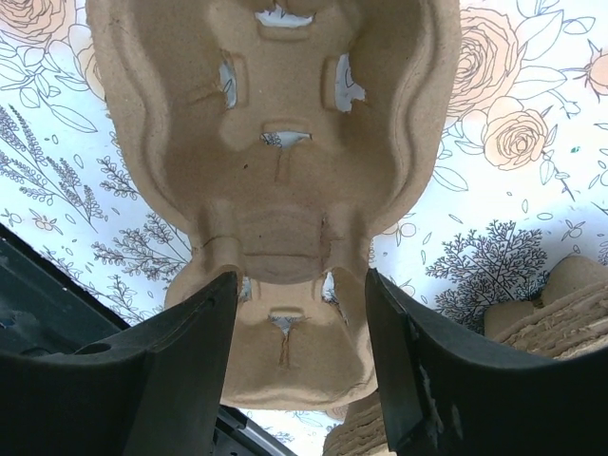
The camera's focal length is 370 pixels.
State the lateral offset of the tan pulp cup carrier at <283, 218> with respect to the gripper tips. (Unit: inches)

Left 0.3 in.

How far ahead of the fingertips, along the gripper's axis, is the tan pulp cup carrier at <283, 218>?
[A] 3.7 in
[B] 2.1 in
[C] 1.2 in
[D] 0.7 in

D

